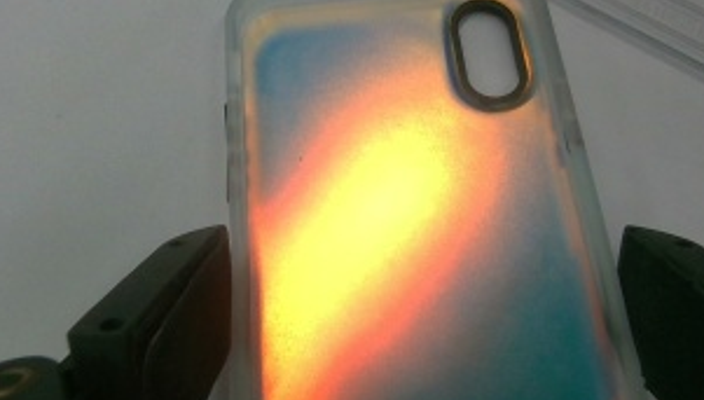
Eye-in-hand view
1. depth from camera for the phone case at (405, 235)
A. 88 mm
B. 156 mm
A
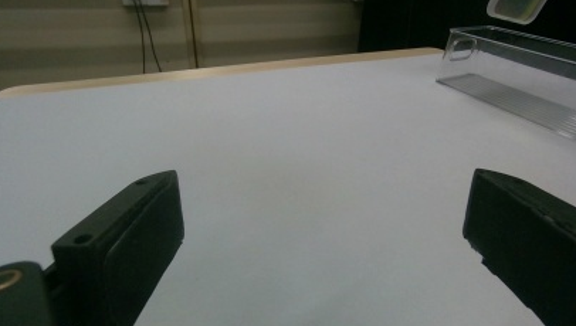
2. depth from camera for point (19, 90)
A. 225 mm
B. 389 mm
B
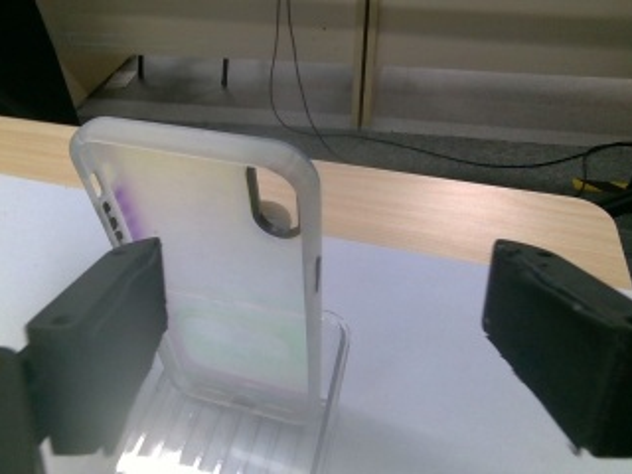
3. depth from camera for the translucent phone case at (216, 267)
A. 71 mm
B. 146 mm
B
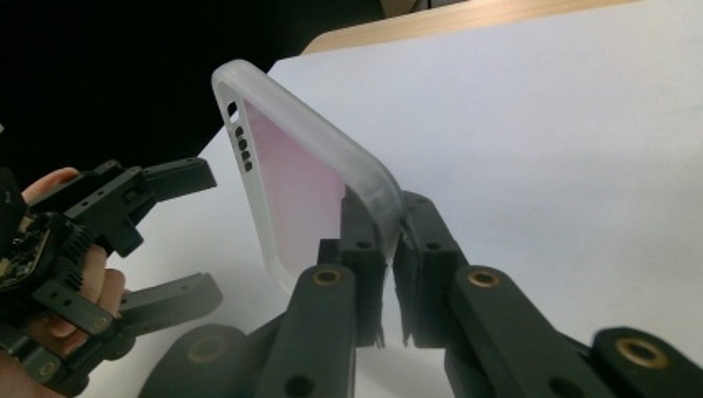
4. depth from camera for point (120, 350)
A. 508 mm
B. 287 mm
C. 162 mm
C
